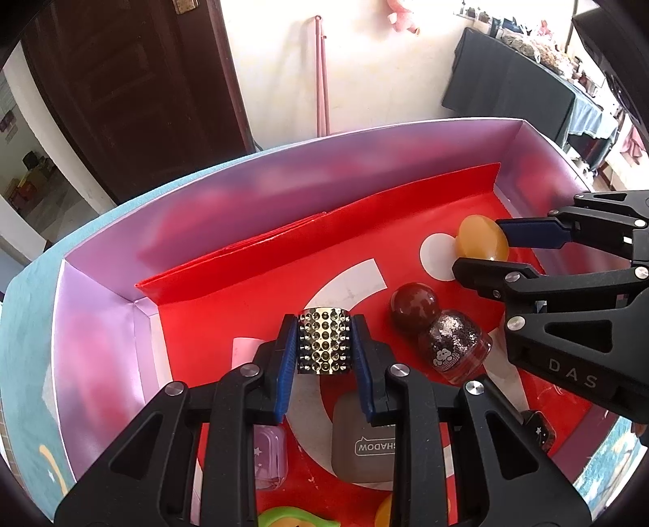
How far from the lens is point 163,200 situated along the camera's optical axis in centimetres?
9.1

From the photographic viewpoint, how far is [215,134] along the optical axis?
695 millimetres

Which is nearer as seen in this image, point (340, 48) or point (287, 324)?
point (287, 324)

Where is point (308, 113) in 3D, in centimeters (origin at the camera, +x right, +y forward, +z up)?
(-6.7, 102.0, 67.5)

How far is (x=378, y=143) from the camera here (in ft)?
0.359

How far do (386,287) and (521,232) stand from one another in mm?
91

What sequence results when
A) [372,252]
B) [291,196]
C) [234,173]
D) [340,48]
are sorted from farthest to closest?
[340,48]
[372,252]
[291,196]
[234,173]

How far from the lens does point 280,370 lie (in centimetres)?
7.9

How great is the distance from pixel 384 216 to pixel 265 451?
5.54 inches

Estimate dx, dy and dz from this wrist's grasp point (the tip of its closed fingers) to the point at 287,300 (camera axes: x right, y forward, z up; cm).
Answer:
(-1.9, 0.4, 1.2)

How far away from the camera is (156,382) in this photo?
0.113m

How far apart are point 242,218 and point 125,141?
955mm

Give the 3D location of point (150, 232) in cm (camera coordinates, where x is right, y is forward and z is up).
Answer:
(-8.4, 10.0, 1.3)

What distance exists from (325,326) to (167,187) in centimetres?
19.1

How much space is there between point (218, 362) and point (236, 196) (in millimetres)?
88

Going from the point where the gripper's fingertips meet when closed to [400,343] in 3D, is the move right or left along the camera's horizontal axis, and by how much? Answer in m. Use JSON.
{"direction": "right", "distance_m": 0.040}

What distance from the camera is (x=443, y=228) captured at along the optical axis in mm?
148

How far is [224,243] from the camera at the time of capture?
4.89 inches

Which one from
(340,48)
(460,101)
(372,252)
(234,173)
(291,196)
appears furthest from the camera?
(460,101)

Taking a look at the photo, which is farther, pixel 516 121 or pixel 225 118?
pixel 225 118

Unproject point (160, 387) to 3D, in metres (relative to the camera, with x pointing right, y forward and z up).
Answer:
(-0.098, 0.112, -0.077)

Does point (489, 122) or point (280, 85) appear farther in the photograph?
point (280, 85)

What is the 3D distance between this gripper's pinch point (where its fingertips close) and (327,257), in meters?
0.038

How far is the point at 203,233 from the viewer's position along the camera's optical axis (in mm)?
115

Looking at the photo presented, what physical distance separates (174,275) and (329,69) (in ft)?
3.540

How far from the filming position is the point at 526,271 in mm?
82

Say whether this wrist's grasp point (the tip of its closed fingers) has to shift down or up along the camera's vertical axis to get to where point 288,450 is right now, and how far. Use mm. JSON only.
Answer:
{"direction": "down", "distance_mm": 62}
